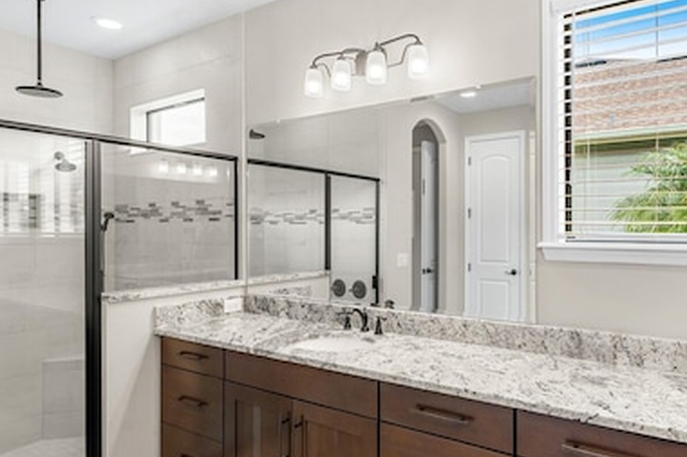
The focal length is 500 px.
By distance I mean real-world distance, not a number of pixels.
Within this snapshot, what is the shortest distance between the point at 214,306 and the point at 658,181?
94.8 inches

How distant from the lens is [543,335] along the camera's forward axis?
1902 mm

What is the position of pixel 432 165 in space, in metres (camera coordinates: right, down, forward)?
(0.43, -0.29, 2.28)

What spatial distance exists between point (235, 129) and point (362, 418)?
2.05 m

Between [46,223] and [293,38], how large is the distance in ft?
5.09

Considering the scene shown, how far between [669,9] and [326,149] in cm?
177

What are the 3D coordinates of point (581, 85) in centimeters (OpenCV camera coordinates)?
(96, -57, 186)

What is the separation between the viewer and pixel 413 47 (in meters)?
2.26

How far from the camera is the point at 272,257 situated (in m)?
3.10

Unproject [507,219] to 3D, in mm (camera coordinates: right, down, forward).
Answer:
(708, -38, 2038)

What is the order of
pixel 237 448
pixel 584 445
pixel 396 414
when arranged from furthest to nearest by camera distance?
pixel 237 448 > pixel 396 414 > pixel 584 445

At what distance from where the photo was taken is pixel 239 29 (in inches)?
126

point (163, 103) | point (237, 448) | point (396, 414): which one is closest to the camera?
point (396, 414)

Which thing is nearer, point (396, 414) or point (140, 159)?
point (396, 414)

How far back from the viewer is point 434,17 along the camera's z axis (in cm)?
228

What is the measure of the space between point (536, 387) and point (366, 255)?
1.27m

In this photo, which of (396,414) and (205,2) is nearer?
(396,414)

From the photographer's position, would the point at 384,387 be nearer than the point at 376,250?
Yes

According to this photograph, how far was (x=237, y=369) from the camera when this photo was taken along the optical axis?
237 cm

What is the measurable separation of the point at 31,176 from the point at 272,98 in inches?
48.5

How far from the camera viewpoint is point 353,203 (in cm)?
269

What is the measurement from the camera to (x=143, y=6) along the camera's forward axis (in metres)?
3.12

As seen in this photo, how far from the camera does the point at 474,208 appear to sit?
2.13m
